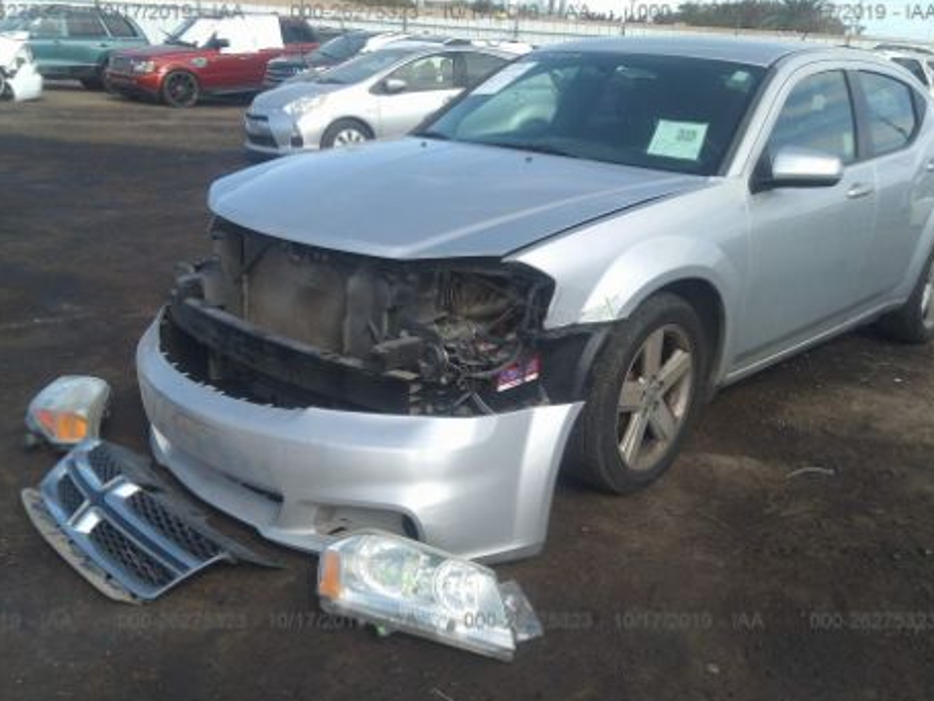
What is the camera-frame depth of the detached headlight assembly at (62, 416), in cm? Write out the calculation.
Opposite edges: (25, 411), (106, 411)
True size across the view ≈ 32.9 cm
Apparent size = 106 - 25 = 81 px
Focal length ≈ 950 px
Distance from the camera = focal length · true size / apparent size = 950 · 32.9 / 81 = 385.9 cm
